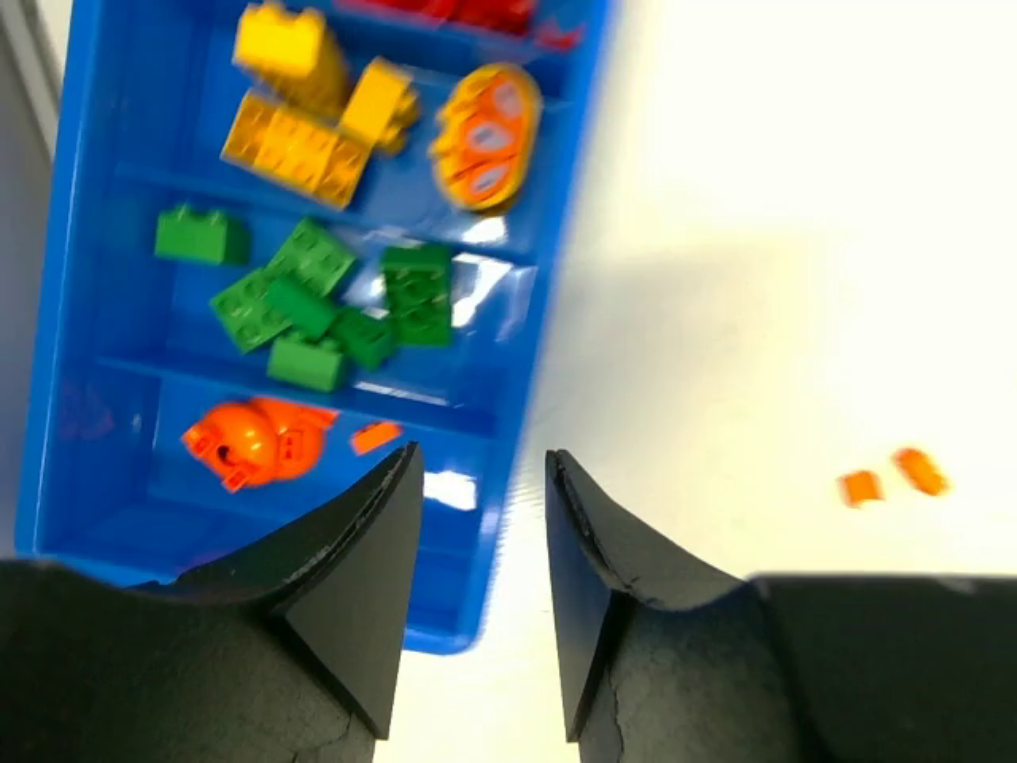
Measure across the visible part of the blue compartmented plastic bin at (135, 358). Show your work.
Real span ≈ 19.5 cm
Edge pixels: (49, 227), (540, 330)
Span in the image = √((540 − 49)² + (330 − 227)²) = 502 px
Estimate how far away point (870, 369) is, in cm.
33.3
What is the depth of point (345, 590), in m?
0.083
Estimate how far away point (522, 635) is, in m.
0.354
